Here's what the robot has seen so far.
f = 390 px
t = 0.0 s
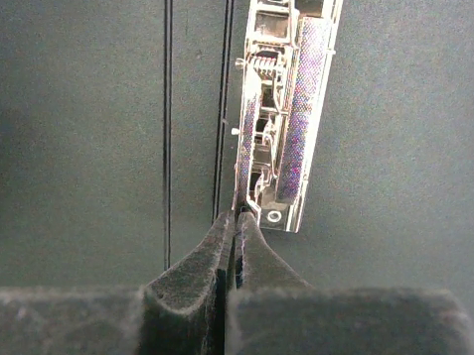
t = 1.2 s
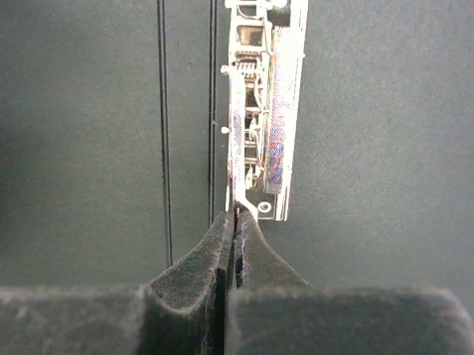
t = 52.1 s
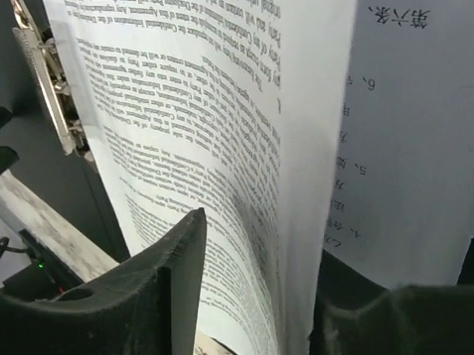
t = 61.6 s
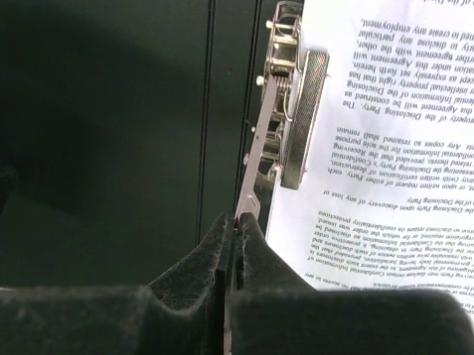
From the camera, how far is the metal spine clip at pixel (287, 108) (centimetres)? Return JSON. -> {"answer_cm": 17.6}
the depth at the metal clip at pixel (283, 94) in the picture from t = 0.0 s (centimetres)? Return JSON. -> {"answer_cm": 13.1}
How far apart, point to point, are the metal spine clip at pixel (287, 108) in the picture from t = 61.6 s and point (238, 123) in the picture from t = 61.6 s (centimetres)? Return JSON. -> {"answer_cm": 2.5}
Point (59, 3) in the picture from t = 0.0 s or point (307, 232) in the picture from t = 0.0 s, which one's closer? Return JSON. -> {"answer": "point (59, 3) in the picture from t = 0.0 s"}
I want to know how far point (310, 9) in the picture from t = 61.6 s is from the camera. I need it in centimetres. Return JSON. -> {"answer_cm": 15.5}
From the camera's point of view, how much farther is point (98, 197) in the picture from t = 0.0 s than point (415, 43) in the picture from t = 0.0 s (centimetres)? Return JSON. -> {"answer_cm": 3.7}
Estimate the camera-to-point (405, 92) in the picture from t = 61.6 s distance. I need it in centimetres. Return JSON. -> {"answer_cm": 16.6}
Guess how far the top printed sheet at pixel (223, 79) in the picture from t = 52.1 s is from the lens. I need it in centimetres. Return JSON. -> {"answer_cm": 13.1}
